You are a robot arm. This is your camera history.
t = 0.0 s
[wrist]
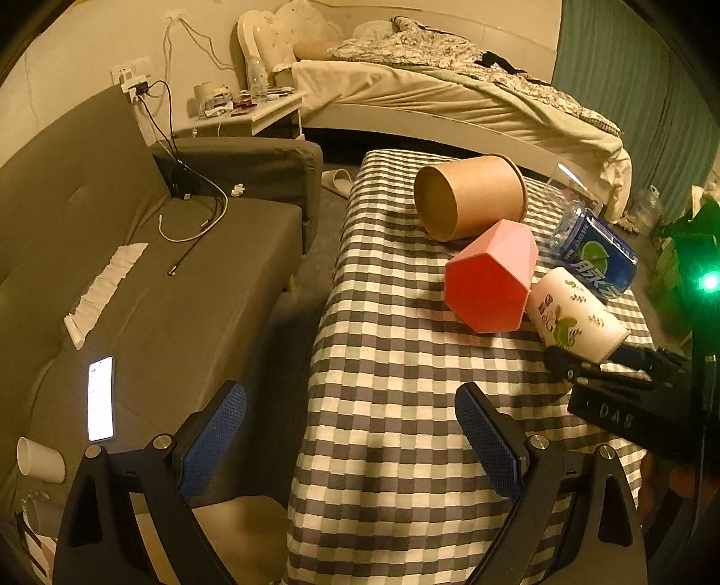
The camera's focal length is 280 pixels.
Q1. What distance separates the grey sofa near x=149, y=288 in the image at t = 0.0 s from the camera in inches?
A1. 18.9

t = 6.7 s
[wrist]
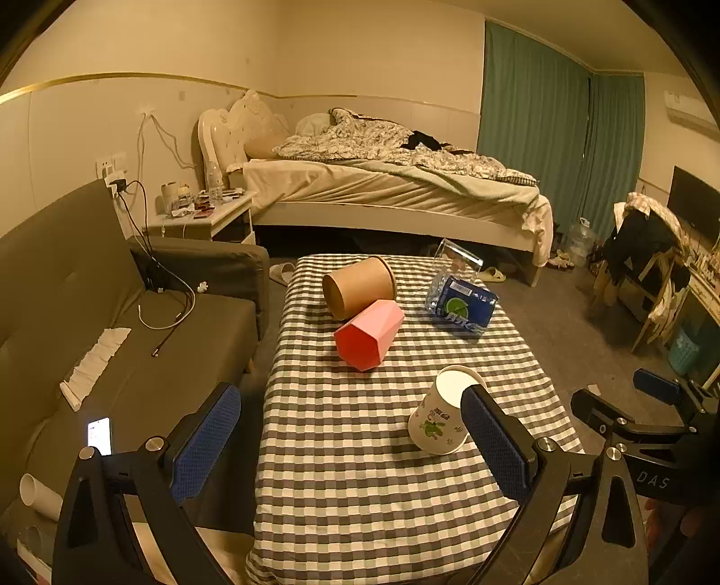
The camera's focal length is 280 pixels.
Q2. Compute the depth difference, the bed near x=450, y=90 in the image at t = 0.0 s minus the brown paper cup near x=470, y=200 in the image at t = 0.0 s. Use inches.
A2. 26.6

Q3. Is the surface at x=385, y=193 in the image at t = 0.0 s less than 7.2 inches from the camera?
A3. No

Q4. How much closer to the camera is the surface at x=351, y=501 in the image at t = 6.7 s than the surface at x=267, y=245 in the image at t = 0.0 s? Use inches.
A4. 13.8

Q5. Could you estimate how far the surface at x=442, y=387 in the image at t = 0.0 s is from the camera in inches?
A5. 6.8

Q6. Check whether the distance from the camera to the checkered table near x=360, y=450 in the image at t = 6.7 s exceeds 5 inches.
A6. Yes

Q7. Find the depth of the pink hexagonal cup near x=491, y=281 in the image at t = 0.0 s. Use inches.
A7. 6.5

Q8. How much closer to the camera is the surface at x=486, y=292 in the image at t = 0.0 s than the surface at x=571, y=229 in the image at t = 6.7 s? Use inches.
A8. 73.7

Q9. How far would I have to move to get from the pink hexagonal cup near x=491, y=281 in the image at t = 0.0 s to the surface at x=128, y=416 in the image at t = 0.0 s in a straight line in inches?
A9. 20.9

